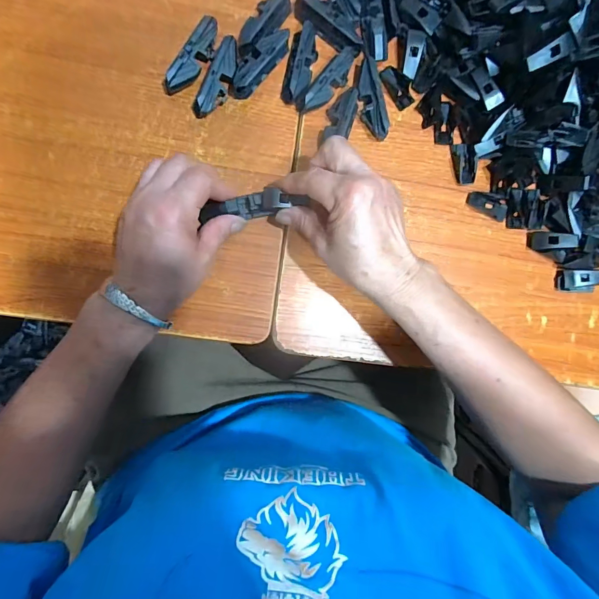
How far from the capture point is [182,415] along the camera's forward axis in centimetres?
41.7

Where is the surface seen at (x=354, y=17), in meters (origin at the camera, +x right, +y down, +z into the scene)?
(0.051, -0.265, 0.351)

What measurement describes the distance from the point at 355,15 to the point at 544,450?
404 millimetres

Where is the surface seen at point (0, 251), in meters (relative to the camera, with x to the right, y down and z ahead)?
(-0.258, -0.041, 0.322)

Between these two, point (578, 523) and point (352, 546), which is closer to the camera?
point (352, 546)

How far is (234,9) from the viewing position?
0.35 m

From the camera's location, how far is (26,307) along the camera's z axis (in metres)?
0.32

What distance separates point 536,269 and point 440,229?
0.373 ft

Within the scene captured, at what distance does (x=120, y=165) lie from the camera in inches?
13.22

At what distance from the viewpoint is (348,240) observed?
0.27m

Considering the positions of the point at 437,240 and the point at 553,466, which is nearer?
the point at 553,466

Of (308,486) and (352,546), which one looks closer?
(352,546)

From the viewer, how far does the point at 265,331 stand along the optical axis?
1.142ft

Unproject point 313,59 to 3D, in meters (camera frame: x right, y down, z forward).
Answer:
(0.013, -0.226, 0.353)

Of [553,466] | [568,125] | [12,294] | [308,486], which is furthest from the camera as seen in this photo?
[568,125]

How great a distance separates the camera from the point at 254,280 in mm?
349

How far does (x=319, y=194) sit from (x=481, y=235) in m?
0.20

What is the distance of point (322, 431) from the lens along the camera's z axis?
31.4cm

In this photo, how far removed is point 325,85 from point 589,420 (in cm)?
34.9

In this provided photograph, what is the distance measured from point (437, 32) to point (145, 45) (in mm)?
272

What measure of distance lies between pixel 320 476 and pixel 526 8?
42.6cm

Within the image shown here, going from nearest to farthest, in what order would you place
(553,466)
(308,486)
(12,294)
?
(308,486) < (553,466) < (12,294)

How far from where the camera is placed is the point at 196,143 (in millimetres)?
344
